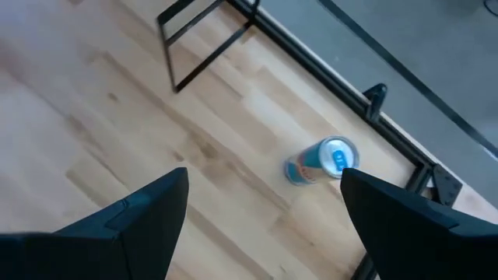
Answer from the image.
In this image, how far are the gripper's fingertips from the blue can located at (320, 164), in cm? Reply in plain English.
Estimated at 20.9 cm.

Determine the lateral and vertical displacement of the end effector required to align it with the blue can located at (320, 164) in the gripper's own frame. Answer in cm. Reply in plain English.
Move the gripper 7.6 cm right and 8.0 cm down.

